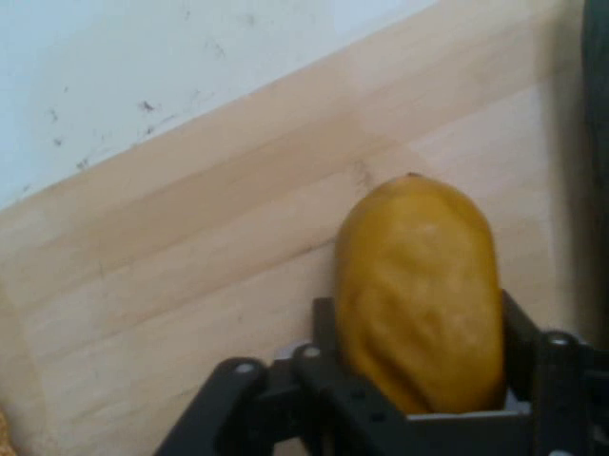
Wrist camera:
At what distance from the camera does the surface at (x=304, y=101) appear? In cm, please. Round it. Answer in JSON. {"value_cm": 22}
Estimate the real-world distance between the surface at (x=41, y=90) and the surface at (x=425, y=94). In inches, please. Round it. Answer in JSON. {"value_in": 7}
